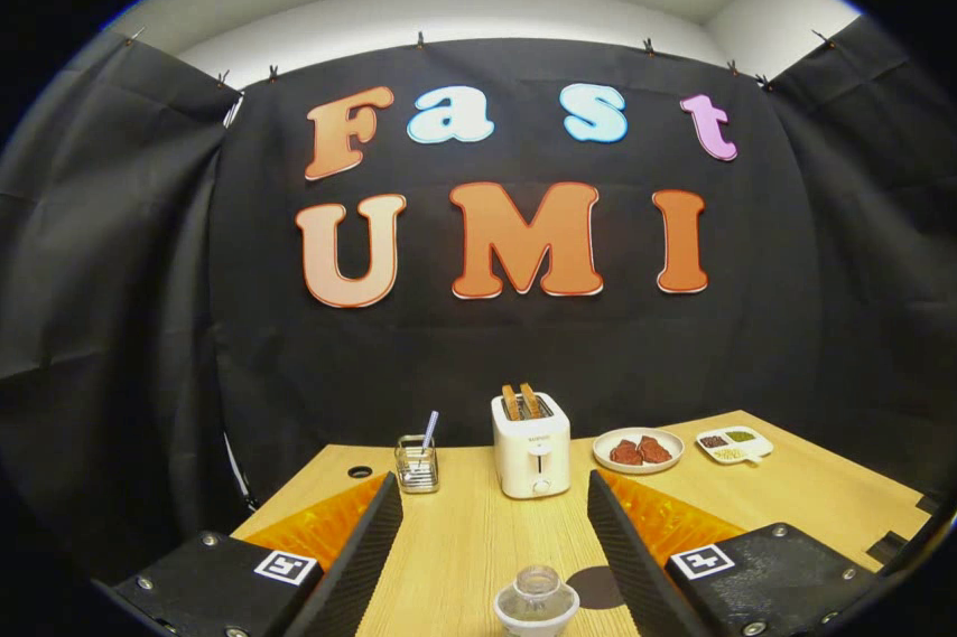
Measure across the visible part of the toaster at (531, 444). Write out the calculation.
True size ≈ 12.1 cm
Opposite edges: (494, 448), (569, 441)
Apparent size = √((569 − 494)² + (448 − 441)²) = 75 px
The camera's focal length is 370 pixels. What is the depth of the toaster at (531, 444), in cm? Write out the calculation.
Depth = focal length × true size ÷ apparent size = 370 × 12.1 ÷ 75 = 59.7 cm
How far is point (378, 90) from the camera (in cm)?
80.3
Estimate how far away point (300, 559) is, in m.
0.071
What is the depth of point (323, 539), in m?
0.092
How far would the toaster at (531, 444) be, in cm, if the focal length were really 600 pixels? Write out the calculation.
Depth = focal length × true size ÷ apparent size = 600 × 12.1 ÷ 75 = 96.8 cm
